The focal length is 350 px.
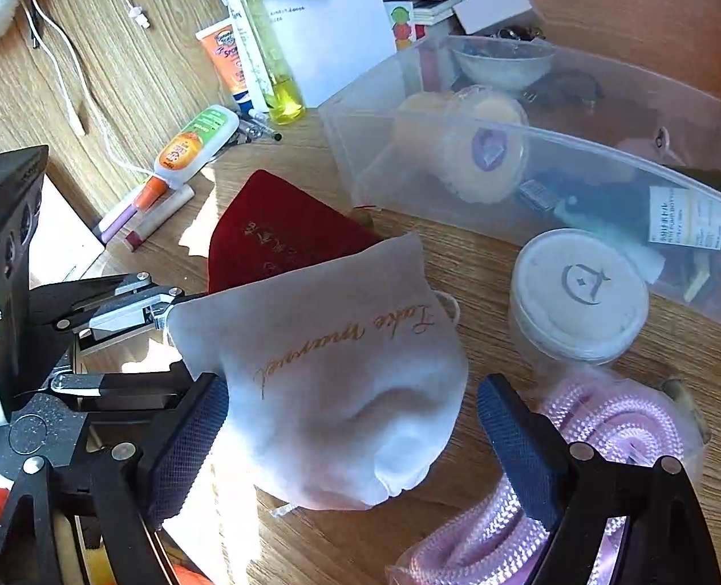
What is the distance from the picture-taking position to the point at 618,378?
0.339 feet

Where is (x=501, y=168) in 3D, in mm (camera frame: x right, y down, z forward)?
(65, -56, 145)

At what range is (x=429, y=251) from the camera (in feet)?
0.639

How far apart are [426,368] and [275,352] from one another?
0.164 ft

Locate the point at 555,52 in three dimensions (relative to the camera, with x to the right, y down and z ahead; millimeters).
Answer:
(149, -179, 190)

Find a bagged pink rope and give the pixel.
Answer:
(607, 421)

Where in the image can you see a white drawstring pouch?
[333,369]

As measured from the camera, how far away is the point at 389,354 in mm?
113

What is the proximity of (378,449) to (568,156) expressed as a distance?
0.432 ft

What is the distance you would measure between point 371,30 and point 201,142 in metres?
0.207

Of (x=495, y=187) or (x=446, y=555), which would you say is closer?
(x=446, y=555)

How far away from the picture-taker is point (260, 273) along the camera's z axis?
143 mm

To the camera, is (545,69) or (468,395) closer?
(468,395)

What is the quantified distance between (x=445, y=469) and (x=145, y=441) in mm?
108

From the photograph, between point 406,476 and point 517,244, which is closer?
point 406,476

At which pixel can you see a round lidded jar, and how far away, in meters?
[579,290], 0.125 meters

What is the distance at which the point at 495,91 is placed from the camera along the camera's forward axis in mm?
157

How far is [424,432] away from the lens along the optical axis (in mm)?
107

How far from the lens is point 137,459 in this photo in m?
0.062

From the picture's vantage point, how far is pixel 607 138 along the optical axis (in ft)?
0.714
